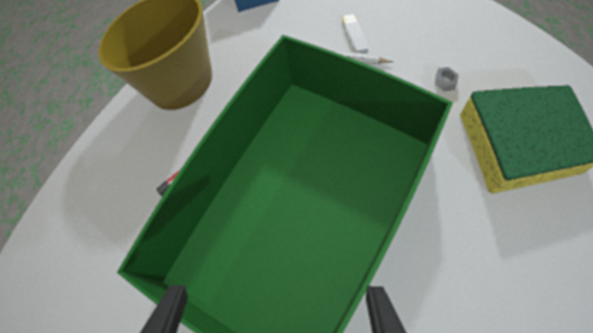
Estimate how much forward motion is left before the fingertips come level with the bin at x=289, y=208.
11.9 cm.
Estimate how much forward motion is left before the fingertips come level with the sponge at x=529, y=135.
12.0 cm.
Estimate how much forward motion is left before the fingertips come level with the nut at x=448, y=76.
20.0 cm.
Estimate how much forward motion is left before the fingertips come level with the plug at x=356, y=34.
23.5 cm.
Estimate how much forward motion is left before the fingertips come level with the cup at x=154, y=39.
22.3 cm.
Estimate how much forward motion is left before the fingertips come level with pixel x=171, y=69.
15.5 cm.
